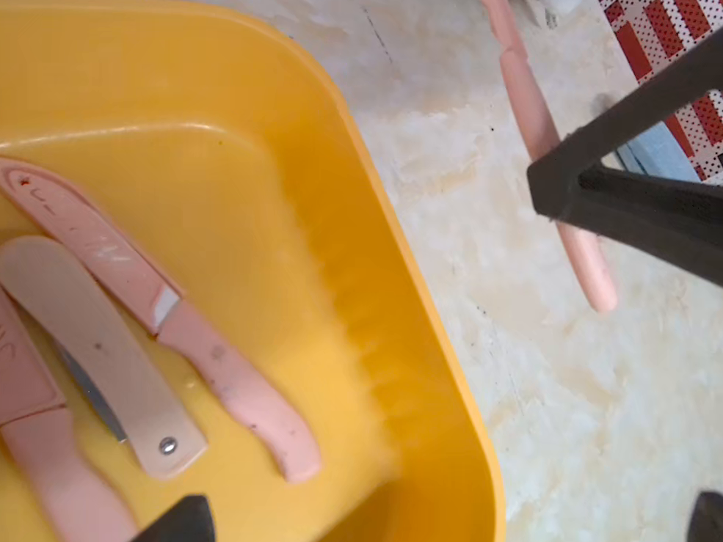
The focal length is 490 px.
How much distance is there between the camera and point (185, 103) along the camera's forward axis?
24.1 centimetres

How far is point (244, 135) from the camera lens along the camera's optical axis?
0.851ft

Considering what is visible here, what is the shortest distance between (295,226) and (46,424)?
4.75 inches

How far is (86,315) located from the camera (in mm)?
208

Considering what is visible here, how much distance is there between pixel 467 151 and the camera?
338 mm

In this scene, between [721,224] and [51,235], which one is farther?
[51,235]

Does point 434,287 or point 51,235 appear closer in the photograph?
point 51,235

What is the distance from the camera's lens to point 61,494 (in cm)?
19.1

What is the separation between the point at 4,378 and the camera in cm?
19.4

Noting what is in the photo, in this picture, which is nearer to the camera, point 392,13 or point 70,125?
point 70,125

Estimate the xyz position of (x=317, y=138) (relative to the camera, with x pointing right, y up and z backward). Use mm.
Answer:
(-18, 57, -231)

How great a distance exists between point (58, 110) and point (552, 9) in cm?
32.4

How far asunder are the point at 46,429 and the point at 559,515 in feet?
0.84

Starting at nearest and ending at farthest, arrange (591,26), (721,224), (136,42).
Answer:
(721,224) < (136,42) < (591,26)

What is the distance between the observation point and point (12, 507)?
18.8 centimetres

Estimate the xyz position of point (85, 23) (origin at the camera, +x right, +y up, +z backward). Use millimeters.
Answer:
(-95, 82, -189)

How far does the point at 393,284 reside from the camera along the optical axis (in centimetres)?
21.8

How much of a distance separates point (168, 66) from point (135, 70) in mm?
12

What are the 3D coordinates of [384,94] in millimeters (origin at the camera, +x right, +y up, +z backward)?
(17, 108, -317)

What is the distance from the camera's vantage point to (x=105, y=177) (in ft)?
0.75

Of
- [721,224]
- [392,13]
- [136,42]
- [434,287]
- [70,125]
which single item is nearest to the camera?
[721,224]

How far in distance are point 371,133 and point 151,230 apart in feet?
0.45

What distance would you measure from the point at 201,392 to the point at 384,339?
3.10 inches
